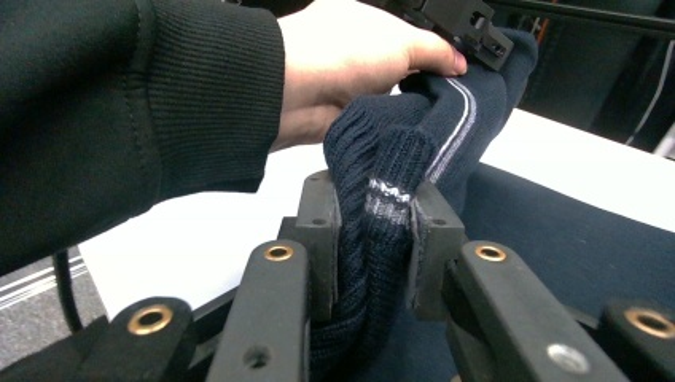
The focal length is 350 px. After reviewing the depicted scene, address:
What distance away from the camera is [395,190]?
95 millimetres

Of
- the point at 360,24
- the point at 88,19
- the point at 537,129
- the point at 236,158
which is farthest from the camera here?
the point at 537,129

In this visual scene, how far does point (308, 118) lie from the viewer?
0.180 meters

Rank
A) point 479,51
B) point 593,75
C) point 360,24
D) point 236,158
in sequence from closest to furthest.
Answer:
point 236,158
point 360,24
point 479,51
point 593,75

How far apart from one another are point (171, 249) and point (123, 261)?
3.2 cm

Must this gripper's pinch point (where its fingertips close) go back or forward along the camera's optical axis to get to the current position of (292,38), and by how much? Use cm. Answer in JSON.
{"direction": "forward", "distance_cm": 4.5}

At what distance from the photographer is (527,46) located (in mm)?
265

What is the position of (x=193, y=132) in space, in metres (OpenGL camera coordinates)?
(-0.052, 0.021, -0.126)

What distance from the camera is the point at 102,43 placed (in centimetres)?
9.5

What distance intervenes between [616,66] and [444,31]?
1545 millimetres

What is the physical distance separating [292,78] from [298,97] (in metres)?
0.011

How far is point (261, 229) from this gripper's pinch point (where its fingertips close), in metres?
0.178

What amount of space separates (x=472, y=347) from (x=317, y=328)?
0.038 meters

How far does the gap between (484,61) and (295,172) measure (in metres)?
0.188

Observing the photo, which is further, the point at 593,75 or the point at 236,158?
the point at 593,75

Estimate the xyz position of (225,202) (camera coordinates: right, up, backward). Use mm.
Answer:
(-96, -11, -299)

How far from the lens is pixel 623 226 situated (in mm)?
269

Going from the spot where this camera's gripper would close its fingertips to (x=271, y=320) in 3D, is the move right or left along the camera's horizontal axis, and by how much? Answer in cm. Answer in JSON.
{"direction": "left", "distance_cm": 1.9}

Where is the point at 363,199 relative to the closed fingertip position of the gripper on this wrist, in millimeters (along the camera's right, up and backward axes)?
(-1, 4, 14)

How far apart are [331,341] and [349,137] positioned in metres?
0.060

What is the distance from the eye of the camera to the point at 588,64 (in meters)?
1.453

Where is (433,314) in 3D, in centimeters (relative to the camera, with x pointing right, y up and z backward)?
(2.4, -3.1, -8.6)

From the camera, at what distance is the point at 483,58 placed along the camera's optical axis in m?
0.245

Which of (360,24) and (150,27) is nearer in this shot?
(150,27)

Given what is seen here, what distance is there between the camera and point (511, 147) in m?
0.402

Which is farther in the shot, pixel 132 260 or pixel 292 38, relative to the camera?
pixel 132 260

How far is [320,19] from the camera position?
0.579ft
